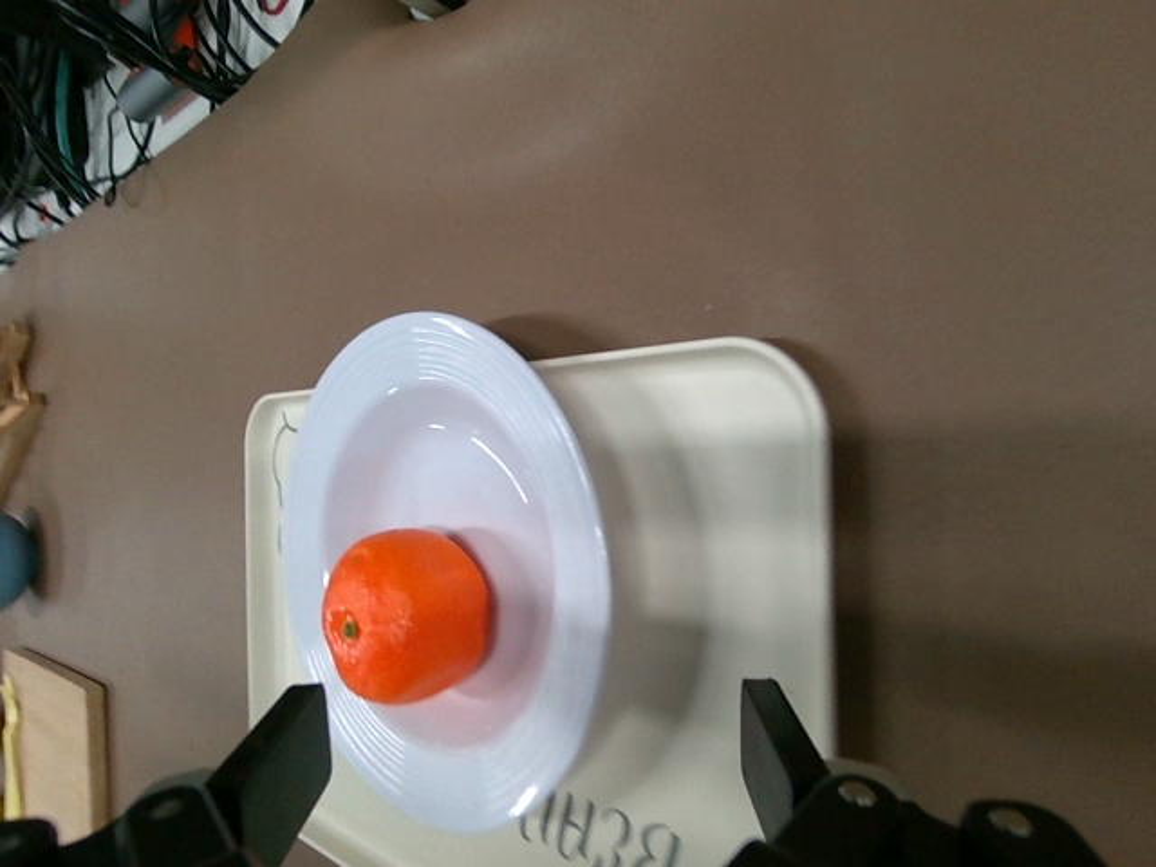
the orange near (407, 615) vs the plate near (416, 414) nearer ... The orange.
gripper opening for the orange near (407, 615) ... 7 centimeters.
